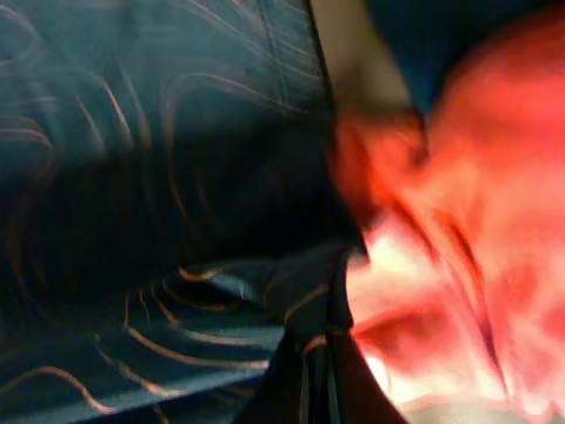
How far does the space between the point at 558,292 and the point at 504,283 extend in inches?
0.81

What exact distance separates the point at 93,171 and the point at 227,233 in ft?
0.246

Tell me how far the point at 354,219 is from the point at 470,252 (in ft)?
0.173

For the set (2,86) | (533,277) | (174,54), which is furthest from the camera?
(2,86)

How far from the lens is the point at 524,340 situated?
16.4cm

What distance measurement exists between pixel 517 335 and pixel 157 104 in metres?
0.198

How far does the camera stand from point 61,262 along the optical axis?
229mm

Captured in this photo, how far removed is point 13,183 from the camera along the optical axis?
0.214 metres

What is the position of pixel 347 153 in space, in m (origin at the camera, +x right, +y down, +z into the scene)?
(0.030, -0.026, 0.171)

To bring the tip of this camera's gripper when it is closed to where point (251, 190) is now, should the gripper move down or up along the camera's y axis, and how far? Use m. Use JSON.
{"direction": "up", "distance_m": 0.045}

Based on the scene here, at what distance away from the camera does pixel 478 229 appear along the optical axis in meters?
0.152

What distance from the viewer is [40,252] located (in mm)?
229

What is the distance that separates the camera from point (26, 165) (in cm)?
20.8

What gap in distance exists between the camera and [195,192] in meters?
0.197

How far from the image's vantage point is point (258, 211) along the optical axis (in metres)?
0.194

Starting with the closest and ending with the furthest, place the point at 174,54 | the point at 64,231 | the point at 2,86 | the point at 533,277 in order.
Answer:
the point at 533,277 → the point at 174,54 → the point at 2,86 → the point at 64,231

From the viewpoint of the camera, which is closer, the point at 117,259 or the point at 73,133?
the point at 73,133

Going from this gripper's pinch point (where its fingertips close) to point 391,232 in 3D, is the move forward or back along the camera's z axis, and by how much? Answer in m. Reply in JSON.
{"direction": "forward", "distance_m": 0.069}

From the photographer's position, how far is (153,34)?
17.3cm

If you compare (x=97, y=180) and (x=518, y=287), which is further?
(x=97, y=180)

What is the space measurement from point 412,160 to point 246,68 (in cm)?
8.4

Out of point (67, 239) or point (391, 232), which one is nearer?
point (391, 232)

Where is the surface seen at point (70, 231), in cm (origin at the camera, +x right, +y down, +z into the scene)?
(-11.6, 1.1, 22.0)

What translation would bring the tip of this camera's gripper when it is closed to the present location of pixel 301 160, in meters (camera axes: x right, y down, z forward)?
(0.001, -0.059, 0.086)

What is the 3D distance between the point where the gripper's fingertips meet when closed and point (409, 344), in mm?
102

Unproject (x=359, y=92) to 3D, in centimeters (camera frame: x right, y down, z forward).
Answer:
(3.4, -5.3, 16.6)

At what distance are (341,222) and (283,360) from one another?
11.5 centimetres
